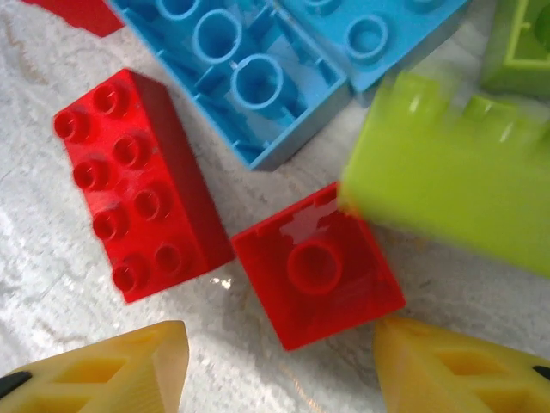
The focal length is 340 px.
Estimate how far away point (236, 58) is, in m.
0.086
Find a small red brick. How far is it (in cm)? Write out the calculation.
Pixel: (317, 262)
Endpoints: (286, 208), (347, 328)
Span in the image = √((347 - 286)² + (328 - 208)²) = 135 px
Physical span ≈ 3.2 cm
Depth = focal length · physical span / span in the image = 340 · 3.2 / 135 = 8.1 cm
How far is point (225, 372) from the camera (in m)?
0.115
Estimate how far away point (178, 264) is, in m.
0.097
